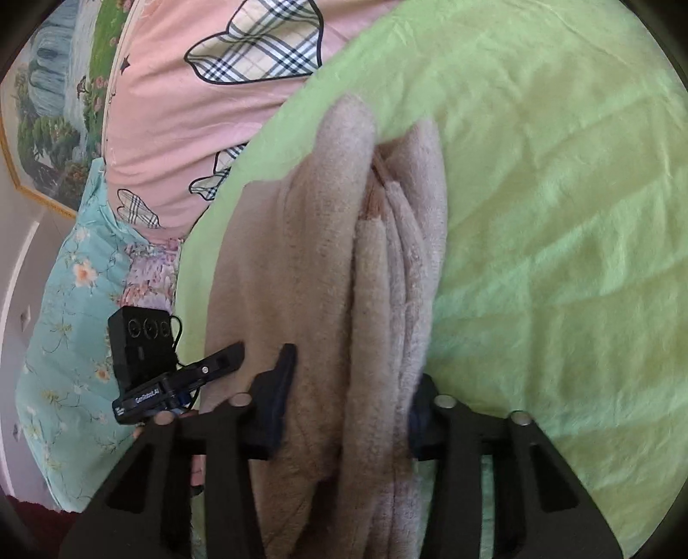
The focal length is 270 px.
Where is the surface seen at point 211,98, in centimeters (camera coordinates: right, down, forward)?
(-20.2, -28.7, 30.3)

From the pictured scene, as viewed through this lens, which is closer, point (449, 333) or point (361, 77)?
point (449, 333)

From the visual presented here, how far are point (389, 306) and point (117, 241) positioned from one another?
977mm

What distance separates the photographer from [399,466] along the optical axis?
73 mm

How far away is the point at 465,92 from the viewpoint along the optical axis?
121mm

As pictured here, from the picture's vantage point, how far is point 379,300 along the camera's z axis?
0.090m

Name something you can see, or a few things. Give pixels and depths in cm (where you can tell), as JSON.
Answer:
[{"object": "framed painting", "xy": [52, 108]}, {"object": "green sheet", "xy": [559, 215], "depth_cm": 7.2}]

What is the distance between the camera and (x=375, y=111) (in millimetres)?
187

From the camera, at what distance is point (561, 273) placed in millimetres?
69

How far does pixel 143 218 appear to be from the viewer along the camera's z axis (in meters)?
0.592

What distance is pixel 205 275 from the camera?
438 millimetres

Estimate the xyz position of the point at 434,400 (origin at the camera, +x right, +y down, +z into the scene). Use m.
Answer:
(0.031, 0.040, 0.079)

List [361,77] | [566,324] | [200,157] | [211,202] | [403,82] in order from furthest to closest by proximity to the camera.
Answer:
1. [211,202]
2. [200,157]
3. [361,77]
4. [403,82]
5. [566,324]

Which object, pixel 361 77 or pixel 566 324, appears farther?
pixel 361 77

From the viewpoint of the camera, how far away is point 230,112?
0.337 m

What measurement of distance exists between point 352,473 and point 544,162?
0.470 ft

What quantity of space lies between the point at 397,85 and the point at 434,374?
0.214 metres

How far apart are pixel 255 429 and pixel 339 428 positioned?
3.0 cm
